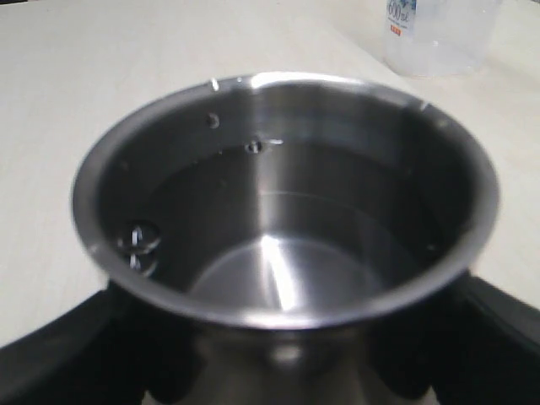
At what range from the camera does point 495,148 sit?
0.758 feet

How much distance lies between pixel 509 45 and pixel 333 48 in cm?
14.2

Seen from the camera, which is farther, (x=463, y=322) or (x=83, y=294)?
(x=83, y=294)

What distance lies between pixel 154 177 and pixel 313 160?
2.03 inches

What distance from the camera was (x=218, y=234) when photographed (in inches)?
5.65

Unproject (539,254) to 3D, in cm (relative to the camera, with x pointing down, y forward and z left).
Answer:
(2.8, 17.1, -11.0)

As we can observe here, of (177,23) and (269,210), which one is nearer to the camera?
(269,210)

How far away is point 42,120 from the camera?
0.269 m

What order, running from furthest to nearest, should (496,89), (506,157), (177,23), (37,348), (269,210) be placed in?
(177,23) > (496,89) > (506,157) > (269,210) > (37,348)

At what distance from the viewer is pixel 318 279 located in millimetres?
141

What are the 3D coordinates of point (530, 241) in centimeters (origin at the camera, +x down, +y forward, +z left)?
(2.3, 17.6, -11.0)

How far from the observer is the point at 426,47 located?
28.9 cm

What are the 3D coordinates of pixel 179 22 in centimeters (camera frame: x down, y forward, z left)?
(-16.2, 41.6, 8.9)

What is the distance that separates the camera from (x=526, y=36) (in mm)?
359

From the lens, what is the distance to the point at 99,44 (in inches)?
14.69

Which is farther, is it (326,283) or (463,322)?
(326,283)

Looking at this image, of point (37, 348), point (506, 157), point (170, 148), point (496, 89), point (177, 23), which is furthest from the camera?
point (177, 23)

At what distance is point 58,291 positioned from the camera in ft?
0.535

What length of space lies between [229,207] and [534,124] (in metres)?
0.205

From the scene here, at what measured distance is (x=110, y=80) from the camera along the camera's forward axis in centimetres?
31.3

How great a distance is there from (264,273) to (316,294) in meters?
0.019

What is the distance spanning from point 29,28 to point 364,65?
0.330 meters
